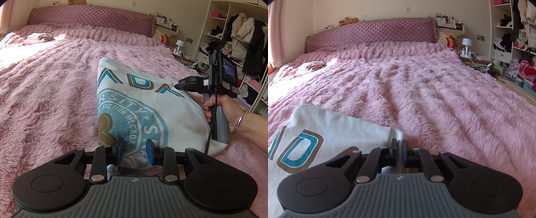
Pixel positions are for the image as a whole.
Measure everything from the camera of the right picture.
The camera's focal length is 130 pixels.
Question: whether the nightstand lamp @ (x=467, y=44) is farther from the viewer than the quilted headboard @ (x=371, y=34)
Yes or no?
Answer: No.

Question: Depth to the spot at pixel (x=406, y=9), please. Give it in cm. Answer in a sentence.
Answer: The z-distance from the camera to the spot at pixel (x=406, y=9) is 149.3 cm.

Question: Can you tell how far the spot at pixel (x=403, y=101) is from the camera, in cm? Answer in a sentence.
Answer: Looking through the camera, the spot at pixel (x=403, y=101) is about 28.1 cm away.

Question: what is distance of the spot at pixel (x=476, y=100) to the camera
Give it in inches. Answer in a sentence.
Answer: The spot at pixel (x=476, y=100) appears at a camera distance of 11.0 in.

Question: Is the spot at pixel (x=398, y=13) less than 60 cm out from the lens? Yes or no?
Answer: No.

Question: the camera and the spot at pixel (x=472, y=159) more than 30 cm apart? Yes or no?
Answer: No.

